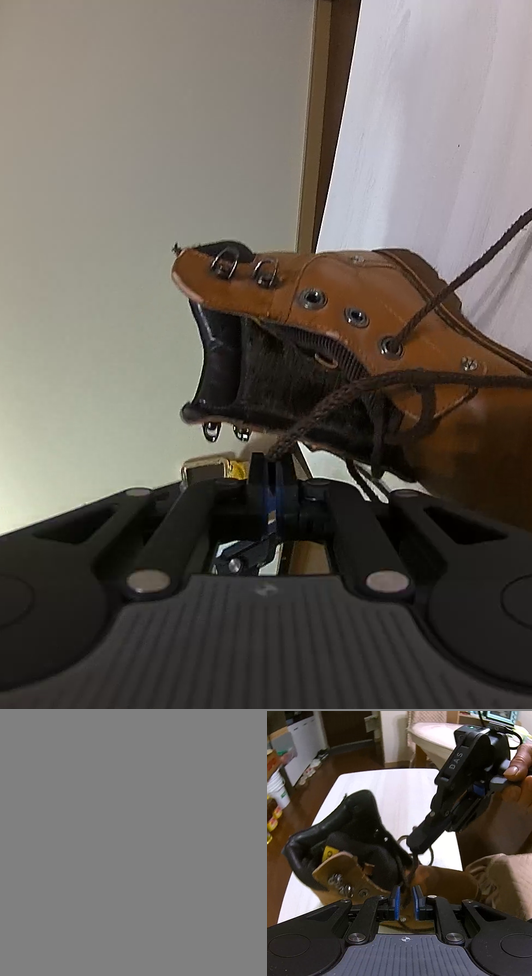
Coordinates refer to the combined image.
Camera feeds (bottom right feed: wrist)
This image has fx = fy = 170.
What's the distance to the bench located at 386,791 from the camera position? Somewhere near 49.5 cm.
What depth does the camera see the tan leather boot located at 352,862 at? It's about 14.0 cm away.
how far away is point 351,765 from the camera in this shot It's about 209.6 cm away.
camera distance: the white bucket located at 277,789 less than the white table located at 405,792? No
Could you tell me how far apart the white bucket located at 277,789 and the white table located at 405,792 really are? Approximately 177.1 cm.
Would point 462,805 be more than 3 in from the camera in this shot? Yes
